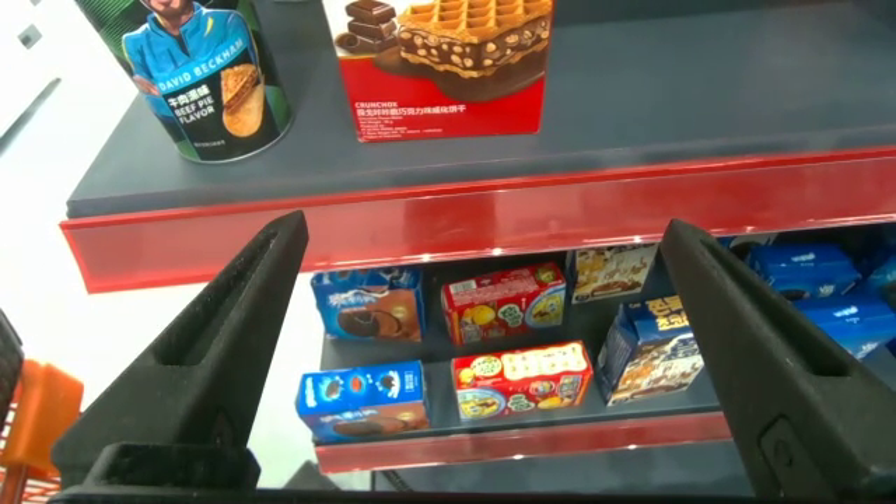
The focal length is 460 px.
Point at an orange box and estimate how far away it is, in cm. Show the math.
Location: (534, 378)
Endpoints: (456, 390), (591, 371)
Size in pixels = sqrt((591 - 456)^2 + (390 - 371)^2) = 136 px
True size ≈ 14.1 cm
Depth = focal length * true size / size in pixels = 460 * 14.1 / 136 = 47.7 cm
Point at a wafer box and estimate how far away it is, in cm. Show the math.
Location: (443, 58)
Endpoints: (342, 70), (545, 70)
Size in pixels = 545 - 342 = 203 px
True size ≈ 9.4 cm
Depth = focal length * true size / size in pixels = 460 * 9.4 / 203 = 21.3 cm
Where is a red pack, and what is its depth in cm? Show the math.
Location: (506, 303)
Endpoints: (445, 315), (565, 291)
Size in pixels = sqrt((565 - 445)^2 + (315 - 291)^2) = 122 px
True size ≈ 14.9 cm
Depth = focal length * true size / size in pixels = 460 * 14.9 / 122 = 56.2 cm
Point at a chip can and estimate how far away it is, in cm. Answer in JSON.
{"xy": [188, 46], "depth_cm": 20.0}
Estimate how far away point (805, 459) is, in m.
0.073
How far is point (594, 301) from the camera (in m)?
0.626
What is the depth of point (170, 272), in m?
0.241
